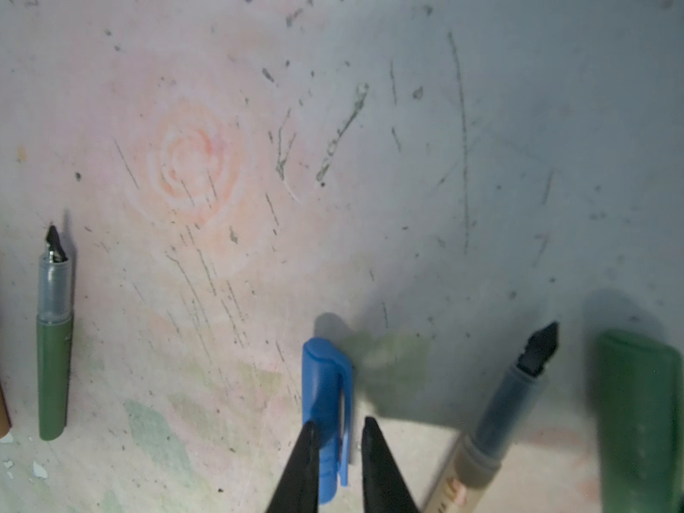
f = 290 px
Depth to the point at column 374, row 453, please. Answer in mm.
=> 75 mm
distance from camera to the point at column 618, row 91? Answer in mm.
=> 68 mm
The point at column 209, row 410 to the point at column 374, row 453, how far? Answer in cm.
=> 8.5 cm
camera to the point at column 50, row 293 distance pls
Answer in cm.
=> 12.4 cm
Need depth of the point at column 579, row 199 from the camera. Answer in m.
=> 0.074 m
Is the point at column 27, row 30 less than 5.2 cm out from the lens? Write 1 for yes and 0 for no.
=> 0
